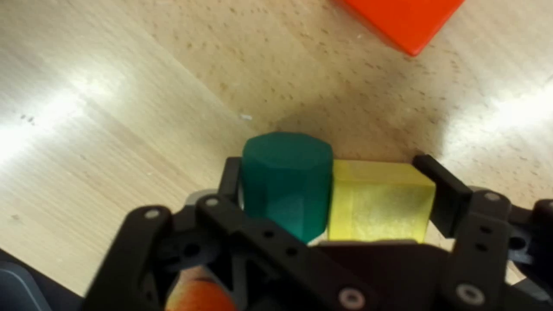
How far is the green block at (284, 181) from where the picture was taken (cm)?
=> 12.7 centimeters
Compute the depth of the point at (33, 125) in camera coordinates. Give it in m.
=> 0.177 meters
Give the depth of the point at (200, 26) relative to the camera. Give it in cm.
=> 14.8 centimeters
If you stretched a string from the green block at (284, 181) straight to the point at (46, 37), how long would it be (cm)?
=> 13.9 centimeters
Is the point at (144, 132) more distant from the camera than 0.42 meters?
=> no
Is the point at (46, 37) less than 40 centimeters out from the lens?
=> yes
